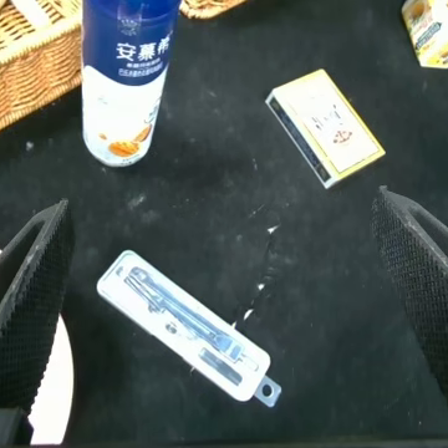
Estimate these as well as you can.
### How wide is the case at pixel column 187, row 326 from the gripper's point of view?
4 cm.

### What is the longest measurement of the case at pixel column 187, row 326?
13 cm.

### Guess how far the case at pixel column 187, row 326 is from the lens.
27 cm.

